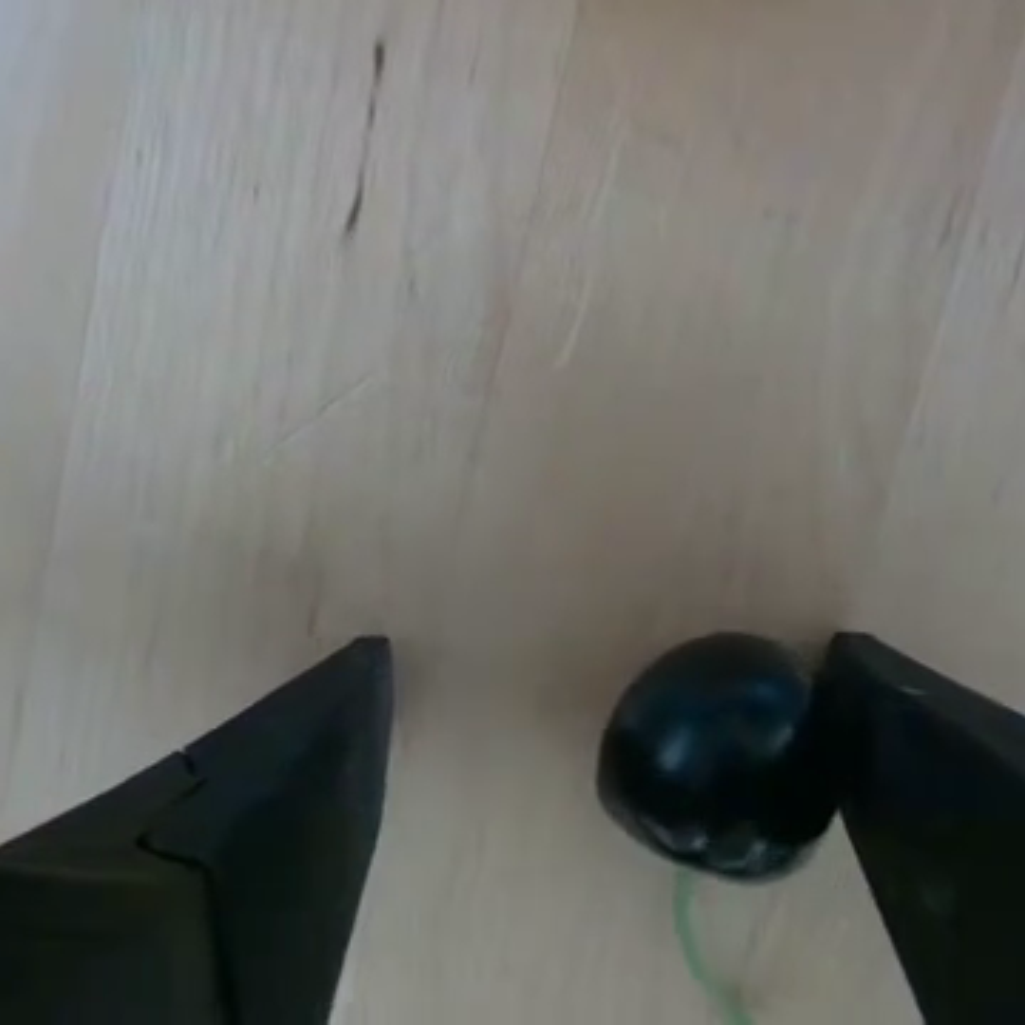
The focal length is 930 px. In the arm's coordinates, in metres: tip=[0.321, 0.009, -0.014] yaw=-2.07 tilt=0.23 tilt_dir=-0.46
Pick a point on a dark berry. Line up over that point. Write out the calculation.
Dark berry: at (710, 747)
Where the gripper would land: (583, 682)
Error right in the image ≈ 0.010 m
Error up in the image ≈ 0.000 m
Image right, in the arm's axes = (cos(yaw), sin(yaw)) = (cos(-2.07), sin(-2.07)) = (-0.479, -0.878)
Image up, in the arm's axes = (-sin(yaw), cos(yaw)) = (0.878, -0.479)
Move = error right · image right + error up · image up = 0.010 · (-0.479, -0.878) + 0.000 · (0.878, -0.479) = (-0.005, -0.009) m
Goal = tip + move = (0.321, 0.009) + (-0.005, -0.009) = (0.316, 0.000) m
Distance to move = √((-0.005)² + (-0.009)²) = 0.010 m
Lined up to begin with (within 0.02 m)? 0.010 < 0.02, so yes
